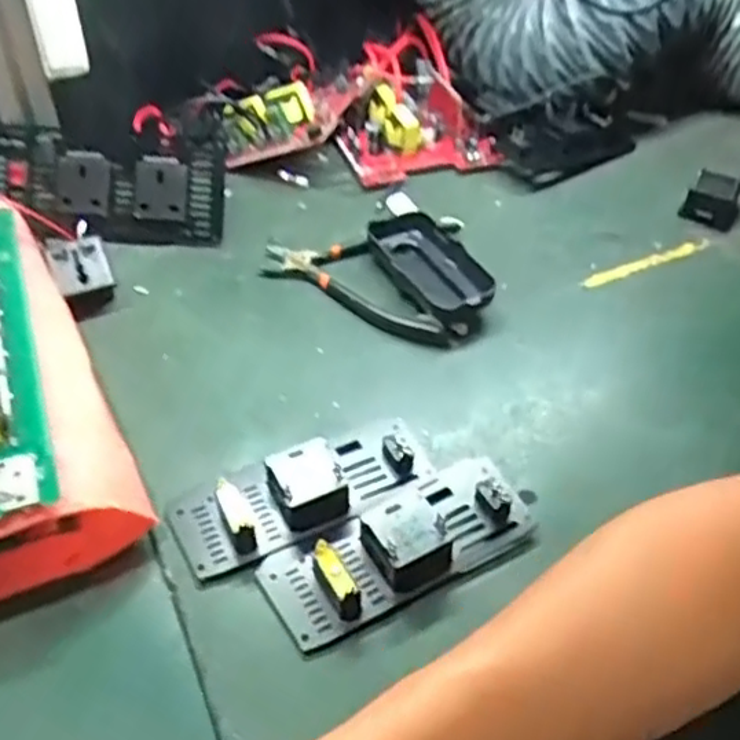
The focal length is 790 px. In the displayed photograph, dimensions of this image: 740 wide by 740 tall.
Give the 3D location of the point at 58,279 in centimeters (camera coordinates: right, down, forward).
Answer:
(-20.5, -5.9, 51.7)

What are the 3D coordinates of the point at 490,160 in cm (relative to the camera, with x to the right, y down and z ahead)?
(10.3, -17.9, 67.3)

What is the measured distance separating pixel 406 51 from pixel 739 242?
34.8 cm

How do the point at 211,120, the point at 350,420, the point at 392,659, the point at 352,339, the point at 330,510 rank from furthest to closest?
the point at 211,120 > the point at 352,339 > the point at 350,420 > the point at 330,510 > the point at 392,659

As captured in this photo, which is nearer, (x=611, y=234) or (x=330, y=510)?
(x=330, y=510)

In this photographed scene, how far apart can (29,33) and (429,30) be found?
0.349 metres

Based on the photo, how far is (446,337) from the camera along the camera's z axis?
52.7cm

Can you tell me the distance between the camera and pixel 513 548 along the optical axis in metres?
0.413

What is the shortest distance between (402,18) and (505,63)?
0.115 m

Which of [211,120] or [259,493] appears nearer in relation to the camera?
[259,493]

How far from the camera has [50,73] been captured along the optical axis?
22.46 inches

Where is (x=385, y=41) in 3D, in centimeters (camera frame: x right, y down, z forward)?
(1.4, -29.4, 70.7)

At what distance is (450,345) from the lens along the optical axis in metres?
0.526

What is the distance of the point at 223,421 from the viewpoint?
0.477 meters

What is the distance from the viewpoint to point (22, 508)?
36.1 centimetres

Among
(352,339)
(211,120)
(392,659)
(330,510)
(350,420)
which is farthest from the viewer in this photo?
(211,120)

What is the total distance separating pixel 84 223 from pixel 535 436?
14.24 inches

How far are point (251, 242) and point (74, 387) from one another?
21.5 centimetres

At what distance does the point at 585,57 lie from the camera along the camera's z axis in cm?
64.6

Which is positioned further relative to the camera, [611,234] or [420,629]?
[611,234]

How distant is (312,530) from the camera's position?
41.8 cm

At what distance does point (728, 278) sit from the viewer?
0.590 metres

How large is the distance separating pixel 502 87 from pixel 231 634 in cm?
53.2
